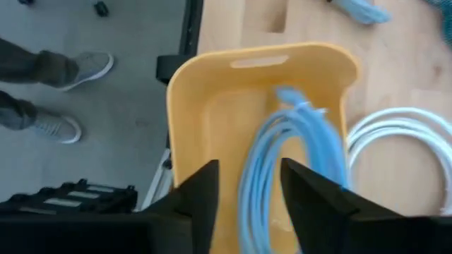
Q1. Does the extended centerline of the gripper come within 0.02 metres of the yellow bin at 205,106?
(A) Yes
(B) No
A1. B

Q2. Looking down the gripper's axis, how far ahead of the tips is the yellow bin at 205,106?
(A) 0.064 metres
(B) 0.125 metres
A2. B

